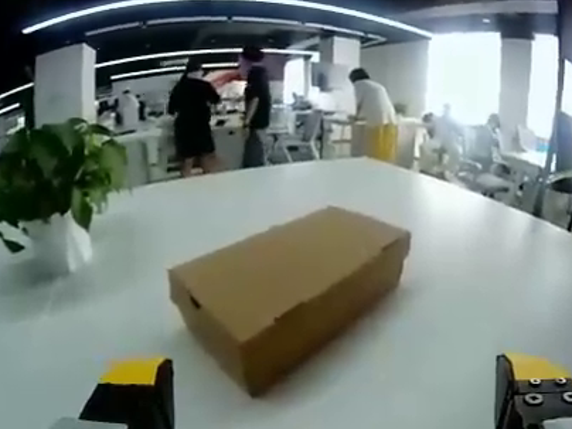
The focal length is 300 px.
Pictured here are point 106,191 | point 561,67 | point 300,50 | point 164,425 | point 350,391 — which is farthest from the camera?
point 300,50

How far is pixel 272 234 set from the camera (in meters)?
0.42

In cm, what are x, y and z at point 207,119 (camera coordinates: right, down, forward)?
(-75.7, -88.3, 265.6)

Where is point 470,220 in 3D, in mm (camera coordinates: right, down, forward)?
(474, 11, 669)

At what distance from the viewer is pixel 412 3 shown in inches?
149.26

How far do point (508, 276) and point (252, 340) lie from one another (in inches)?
18.40

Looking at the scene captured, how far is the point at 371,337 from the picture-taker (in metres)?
0.34

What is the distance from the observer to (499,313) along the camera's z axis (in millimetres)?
342

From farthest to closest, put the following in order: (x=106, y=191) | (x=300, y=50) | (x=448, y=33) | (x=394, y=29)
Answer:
(x=300, y=50) → (x=394, y=29) → (x=448, y=33) → (x=106, y=191)

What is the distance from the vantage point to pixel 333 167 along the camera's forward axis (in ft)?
3.90

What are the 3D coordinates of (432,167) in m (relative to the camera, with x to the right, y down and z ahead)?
(2.169, -0.728, 4.069)

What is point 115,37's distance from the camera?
423.2cm

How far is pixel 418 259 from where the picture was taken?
19.94 inches

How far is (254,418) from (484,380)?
25.8 cm

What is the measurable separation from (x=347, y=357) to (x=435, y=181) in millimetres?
882

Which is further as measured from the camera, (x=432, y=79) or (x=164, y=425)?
(x=432, y=79)

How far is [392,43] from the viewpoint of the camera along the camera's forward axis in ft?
18.25

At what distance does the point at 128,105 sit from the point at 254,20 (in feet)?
9.06

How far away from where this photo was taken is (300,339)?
0.29 metres

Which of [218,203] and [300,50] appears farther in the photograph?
[300,50]

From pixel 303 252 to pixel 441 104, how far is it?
563.5 cm

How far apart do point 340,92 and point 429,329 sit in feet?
13.92

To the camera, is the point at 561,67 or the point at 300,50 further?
the point at 300,50
